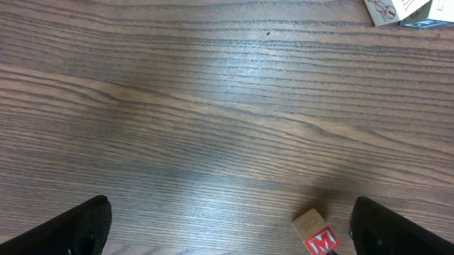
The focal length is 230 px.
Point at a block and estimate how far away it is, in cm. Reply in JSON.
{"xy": [316, 233], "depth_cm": 22.8}
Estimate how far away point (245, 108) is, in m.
0.216
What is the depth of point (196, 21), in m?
0.193
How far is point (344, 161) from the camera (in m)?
0.242
